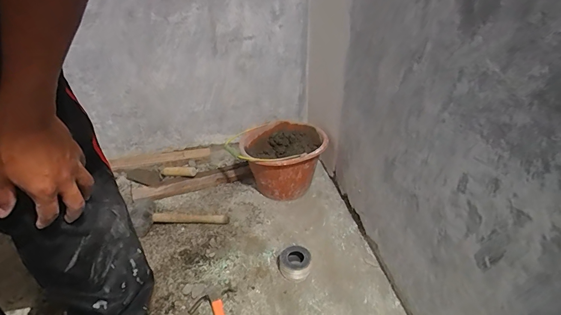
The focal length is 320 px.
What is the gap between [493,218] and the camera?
0.472 meters

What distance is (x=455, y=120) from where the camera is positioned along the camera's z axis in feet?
1.735

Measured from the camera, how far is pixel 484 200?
487 millimetres

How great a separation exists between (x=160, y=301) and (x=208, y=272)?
0.135 meters

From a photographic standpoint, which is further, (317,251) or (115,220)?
(317,251)

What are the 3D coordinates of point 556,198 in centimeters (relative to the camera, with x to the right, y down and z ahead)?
(32.4, 4.9, 38.1)

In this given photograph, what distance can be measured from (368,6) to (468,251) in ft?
1.923

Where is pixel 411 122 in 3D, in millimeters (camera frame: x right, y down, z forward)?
(266, -72, 659)

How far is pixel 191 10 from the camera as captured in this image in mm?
1103

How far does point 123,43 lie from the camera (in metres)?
1.131

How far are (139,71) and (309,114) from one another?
0.642 m

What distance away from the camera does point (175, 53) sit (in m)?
1.150

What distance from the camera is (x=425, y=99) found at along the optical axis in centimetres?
60.8

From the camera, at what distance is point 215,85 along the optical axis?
127.8cm

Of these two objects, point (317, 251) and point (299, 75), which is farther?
point (299, 75)

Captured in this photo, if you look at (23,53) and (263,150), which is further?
(263,150)

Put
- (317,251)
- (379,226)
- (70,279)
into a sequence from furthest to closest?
(317,251) > (379,226) > (70,279)

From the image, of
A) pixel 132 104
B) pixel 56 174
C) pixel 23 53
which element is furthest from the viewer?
pixel 132 104

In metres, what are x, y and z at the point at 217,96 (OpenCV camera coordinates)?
(-0.252, -0.243, 1.302)

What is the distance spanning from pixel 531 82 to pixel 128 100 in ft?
4.003

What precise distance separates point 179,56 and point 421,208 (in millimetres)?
938

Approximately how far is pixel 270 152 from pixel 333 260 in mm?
440

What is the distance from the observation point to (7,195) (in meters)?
0.402
